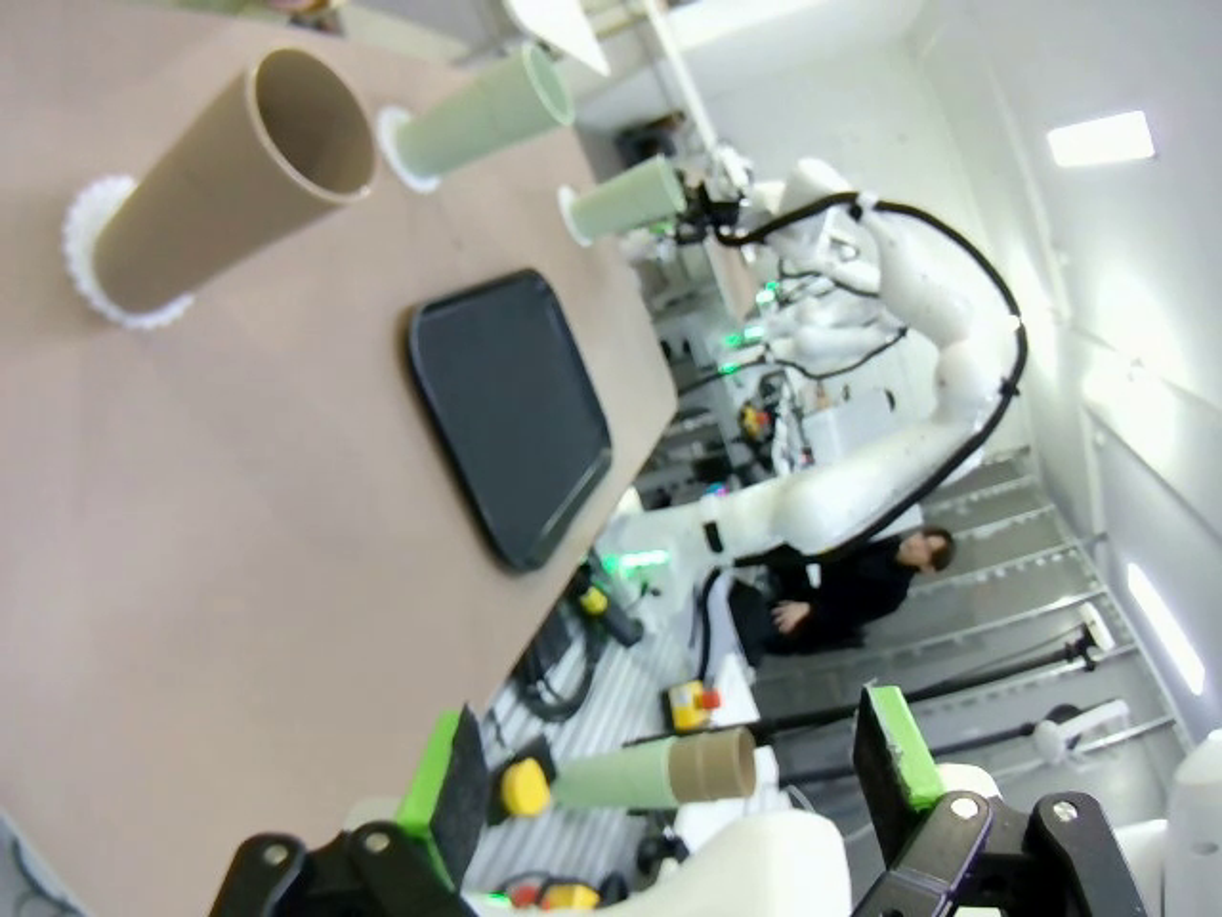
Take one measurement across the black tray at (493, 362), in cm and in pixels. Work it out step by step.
Physical size ≈ 26.3 cm
Opposite edges: (466, 291), (564, 531)
Size in the image = √((564 − 466)² + (531 − 291)²) = 259 px
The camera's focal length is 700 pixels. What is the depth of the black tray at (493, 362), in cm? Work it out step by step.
Depth = focal length × physical size ÷ size in the image = 700 × 26.3 ÷ 259 = 71.1 cm
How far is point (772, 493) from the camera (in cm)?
112.0
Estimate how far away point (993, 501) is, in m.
4.879
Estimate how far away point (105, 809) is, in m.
0.237
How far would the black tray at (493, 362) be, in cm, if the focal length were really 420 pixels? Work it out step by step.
Depth = focal length × physical size ÷ size in the image = 420 × 26.3 ÷ 259 = 42.6 cm
